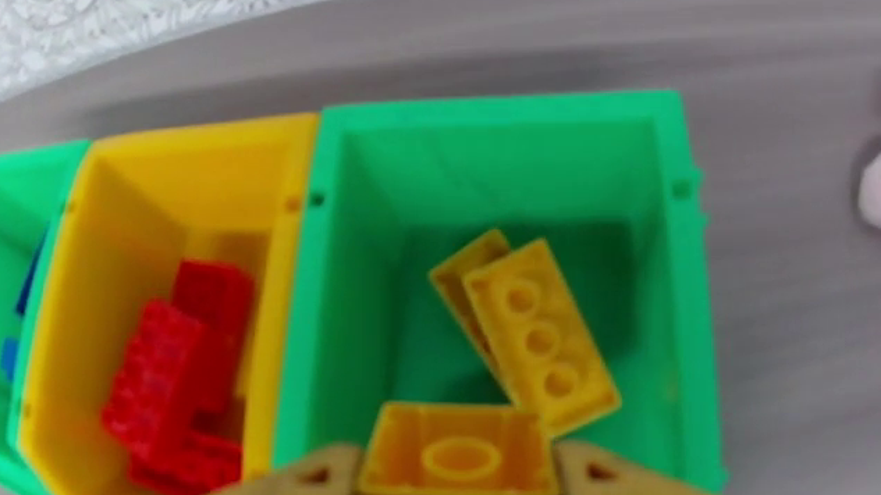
If the yellow bin near (213,192) gets towed away from the middle of the image, which side goes first, left or right?
Options: right | left
left
To tow the yellow bin near (213,192) toward the nearer side edge of the picture, do you pull it right?
Options: yes | no
no
